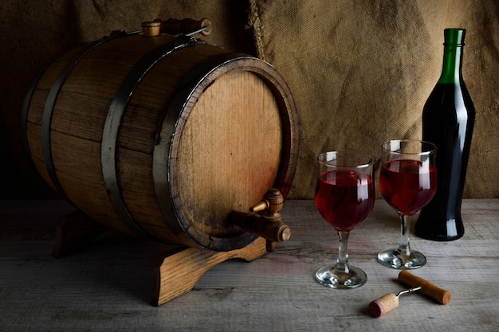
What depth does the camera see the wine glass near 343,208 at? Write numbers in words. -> one hundred eight centimetres
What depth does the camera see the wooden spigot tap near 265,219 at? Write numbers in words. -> one hundred nine centimetres
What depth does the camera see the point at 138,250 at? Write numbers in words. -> one hundred twenty-three centimetres
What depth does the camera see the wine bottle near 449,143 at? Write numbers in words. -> one hundred twenty-two centimetres
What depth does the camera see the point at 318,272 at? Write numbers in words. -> one hundred fifteen centimetres
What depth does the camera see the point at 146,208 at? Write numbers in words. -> one hundred six centimetres
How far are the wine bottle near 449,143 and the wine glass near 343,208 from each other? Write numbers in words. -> twenty-three centimetres
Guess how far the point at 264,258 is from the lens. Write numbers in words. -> one hundred twenty-one centimetres
